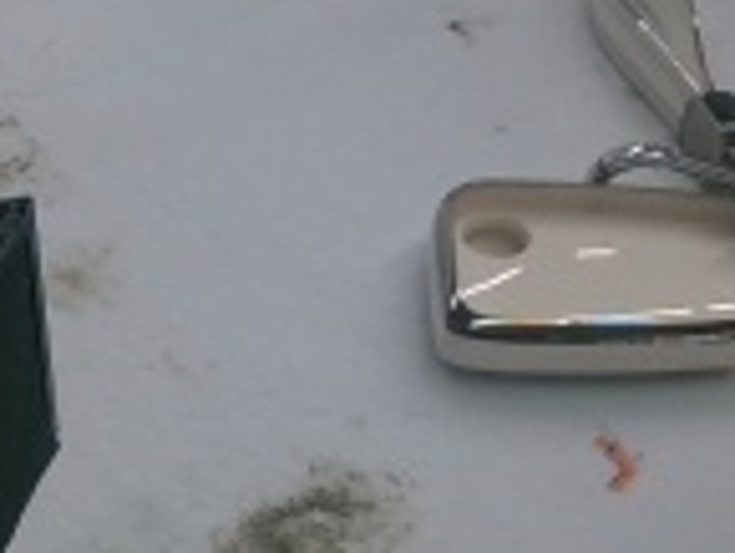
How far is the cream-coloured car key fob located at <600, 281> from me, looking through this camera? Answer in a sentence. That's 20.1 cm.
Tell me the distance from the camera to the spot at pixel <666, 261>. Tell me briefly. Around 20.5 cm.
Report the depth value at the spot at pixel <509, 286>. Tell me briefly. About 19.8 cm from the camera.
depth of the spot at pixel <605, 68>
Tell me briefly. Roughly 27.5 cm.
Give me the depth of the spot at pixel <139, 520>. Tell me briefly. 17.5 cm, roughly.
